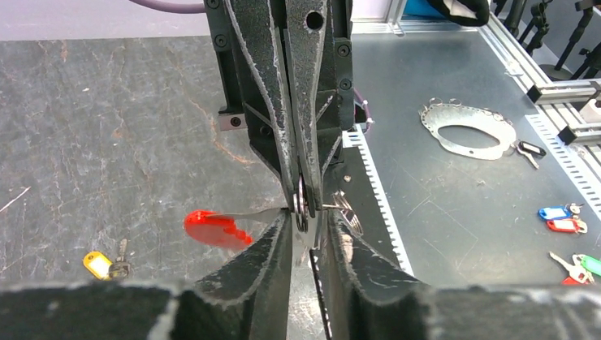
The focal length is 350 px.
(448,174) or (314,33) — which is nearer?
(314,33)

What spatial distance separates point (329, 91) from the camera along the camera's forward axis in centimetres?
18.4

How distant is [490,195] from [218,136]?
1.462 ft

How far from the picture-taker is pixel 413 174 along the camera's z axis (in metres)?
0.558

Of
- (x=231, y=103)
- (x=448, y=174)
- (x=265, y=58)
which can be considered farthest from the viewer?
(x=448, y=174)

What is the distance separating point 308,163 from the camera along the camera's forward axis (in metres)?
0.132

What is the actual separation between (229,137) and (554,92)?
0.637 m

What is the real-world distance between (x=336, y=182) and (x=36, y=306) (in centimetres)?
50.9

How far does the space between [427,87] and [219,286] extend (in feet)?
2.288

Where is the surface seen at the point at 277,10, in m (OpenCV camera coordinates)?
(-0.010, -0.069, 0.153)

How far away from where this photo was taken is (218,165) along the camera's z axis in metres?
0.541

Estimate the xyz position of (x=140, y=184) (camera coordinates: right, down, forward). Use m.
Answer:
(-0.229, 0.021, 0.511)

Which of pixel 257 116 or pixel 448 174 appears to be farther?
pixel 448 174

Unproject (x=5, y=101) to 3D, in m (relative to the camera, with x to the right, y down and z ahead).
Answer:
(-0.480, -0.112, 0.584)

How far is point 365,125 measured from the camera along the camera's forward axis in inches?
24.17

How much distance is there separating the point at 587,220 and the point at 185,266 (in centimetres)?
60.2

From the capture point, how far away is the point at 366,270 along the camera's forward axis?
0.084m

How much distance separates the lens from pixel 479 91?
2.279ft

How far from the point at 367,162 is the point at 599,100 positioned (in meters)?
0.526

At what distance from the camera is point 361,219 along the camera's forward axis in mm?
502

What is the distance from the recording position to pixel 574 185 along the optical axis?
22.35 inches

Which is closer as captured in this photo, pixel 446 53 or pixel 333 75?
pixel 333 75

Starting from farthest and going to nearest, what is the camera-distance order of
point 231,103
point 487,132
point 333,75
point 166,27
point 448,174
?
point 166,27 → point 487,132 → point 448,174 → point 231,103 → point 333,75
